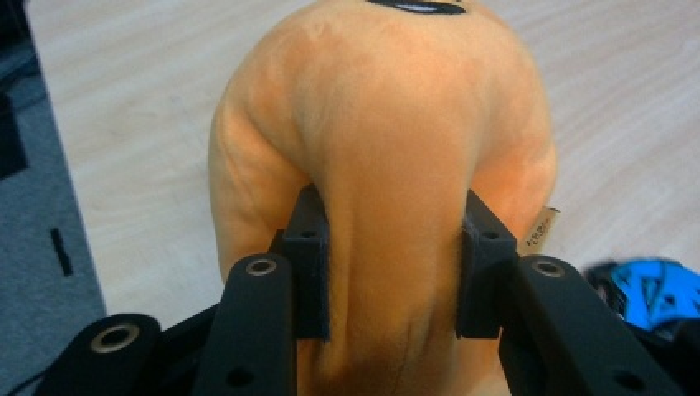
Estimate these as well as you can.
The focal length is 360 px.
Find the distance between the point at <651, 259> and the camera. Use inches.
approx. 7.1 in
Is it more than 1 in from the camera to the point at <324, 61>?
yes
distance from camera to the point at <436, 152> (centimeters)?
approx. 8.0 cm
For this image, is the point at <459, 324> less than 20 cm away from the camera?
yes
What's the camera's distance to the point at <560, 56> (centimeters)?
approx. 25.9 cm
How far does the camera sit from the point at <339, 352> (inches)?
approx. 3.5 in
